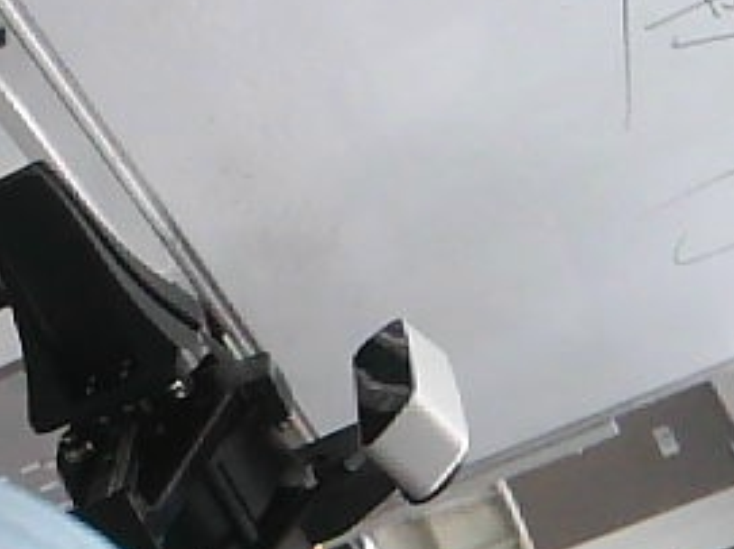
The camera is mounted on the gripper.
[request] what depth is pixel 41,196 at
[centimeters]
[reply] Pixel 41,196 sits about 39.2 centimeters away.
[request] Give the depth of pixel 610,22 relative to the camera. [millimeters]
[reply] Roughly 1165 millimeters.
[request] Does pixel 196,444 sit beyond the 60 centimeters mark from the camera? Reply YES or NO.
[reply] NO
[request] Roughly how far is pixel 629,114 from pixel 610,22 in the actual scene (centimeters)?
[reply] 10.8 centimeters or so.
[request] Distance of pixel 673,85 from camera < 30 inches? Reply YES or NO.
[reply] NO
